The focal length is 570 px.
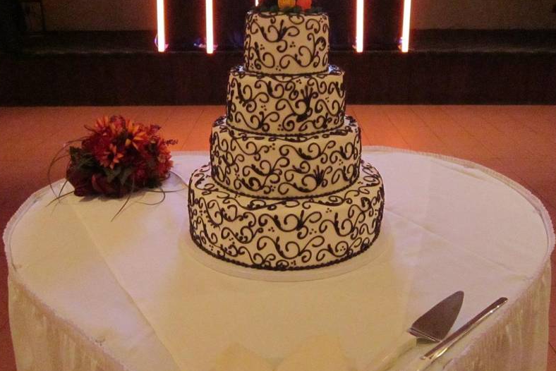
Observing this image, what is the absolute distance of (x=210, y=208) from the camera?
1286 millimetres

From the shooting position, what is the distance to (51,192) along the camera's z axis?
1.75 meters

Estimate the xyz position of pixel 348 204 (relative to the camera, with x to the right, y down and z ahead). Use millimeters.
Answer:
(158, 42, 1266)

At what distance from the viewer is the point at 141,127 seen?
65.4 inches

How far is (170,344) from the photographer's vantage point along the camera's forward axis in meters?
0.99

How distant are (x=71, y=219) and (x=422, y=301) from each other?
0.95 m

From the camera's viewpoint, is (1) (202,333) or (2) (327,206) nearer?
(1) (202,333)

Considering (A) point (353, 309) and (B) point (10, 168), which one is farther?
(B) point (10, 168)

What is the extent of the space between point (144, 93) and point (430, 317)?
16.7ft

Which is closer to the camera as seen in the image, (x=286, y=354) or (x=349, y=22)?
(x=286, y=354)

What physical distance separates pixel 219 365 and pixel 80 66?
528 cm

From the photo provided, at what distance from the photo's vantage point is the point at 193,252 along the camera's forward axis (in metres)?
1.33

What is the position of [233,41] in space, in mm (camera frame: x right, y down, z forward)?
(-441, -1436, 5736)

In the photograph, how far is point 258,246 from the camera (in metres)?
1.25

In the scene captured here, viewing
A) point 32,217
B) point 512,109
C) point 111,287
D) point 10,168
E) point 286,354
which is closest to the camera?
point 286,354

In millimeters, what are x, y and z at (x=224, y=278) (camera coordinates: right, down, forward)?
(-117, 201, 1229)

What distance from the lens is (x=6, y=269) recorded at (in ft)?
8.83

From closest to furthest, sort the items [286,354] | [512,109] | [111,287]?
1. [286,354]
2. [111,287]
3. [512,109]

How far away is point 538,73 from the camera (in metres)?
5.69

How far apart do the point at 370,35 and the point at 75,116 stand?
2.98 meters

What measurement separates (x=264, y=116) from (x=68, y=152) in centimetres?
71

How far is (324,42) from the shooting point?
131cm

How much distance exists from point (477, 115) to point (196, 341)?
4.90 meters
